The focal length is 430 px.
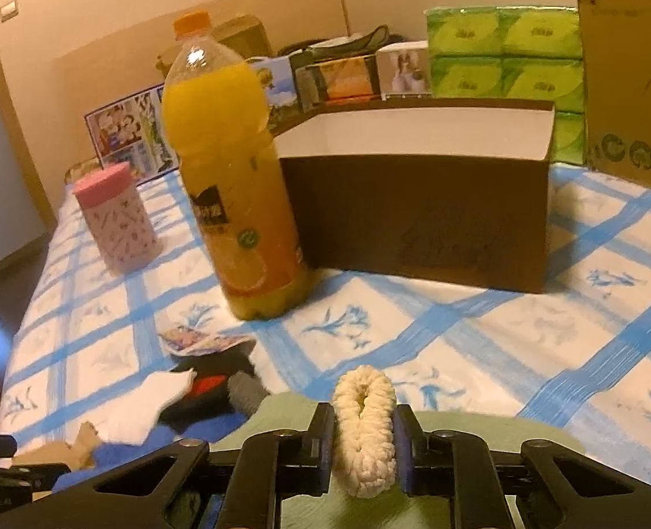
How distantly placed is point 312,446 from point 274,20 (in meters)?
1.976

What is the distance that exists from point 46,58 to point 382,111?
1.628 metres

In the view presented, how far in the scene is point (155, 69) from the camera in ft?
5.040

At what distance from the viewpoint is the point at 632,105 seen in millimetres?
429

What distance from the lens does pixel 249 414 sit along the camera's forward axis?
0.761ft

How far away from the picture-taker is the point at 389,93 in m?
0.781

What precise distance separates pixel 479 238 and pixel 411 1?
1495 millimetres

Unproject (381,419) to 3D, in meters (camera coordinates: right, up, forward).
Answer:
(0.017, -0.049, 0.129)

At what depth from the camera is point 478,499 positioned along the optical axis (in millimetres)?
67

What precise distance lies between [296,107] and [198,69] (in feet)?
2.230

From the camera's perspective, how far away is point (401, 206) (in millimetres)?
350

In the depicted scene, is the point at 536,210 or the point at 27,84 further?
the point at 27,84

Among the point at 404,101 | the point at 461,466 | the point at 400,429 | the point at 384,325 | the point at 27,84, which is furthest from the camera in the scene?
the point at 27,84

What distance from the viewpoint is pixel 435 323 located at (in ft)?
1.056

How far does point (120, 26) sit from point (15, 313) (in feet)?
5.226

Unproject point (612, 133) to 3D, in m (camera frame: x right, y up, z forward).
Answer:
(0.390, 0.195, 0.480)

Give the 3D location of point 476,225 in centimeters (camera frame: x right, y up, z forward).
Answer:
(11.8, 3.2, 32.5)

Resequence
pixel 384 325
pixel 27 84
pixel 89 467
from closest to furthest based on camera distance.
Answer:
pixel 89 467
pixel 384 325
pixel 27 84

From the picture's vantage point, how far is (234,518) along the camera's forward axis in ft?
0.210

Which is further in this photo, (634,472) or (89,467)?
(89,467)

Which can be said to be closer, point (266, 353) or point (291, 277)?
point (266, 353)

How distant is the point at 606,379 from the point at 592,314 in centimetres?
7.1

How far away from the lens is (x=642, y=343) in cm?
24.9
